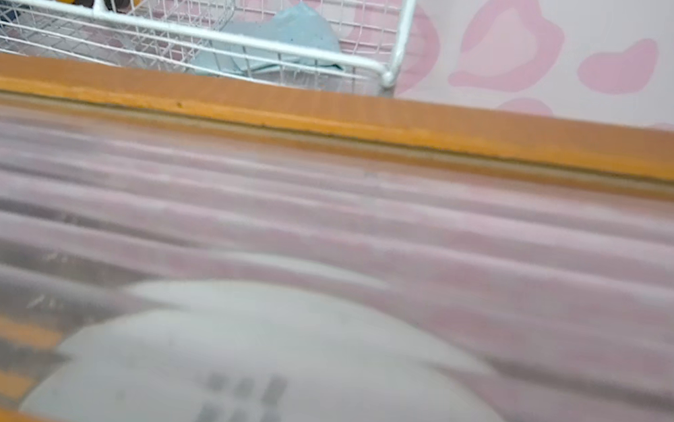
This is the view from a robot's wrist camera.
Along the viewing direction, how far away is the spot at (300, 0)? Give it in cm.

~30.3 centimetres

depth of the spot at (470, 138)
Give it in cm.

~10.0 centimetres

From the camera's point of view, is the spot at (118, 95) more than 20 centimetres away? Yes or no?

no

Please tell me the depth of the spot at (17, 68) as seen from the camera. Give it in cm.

~10.2 centimetres

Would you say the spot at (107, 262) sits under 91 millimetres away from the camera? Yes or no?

yes

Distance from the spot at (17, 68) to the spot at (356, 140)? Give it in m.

~0.088 metres

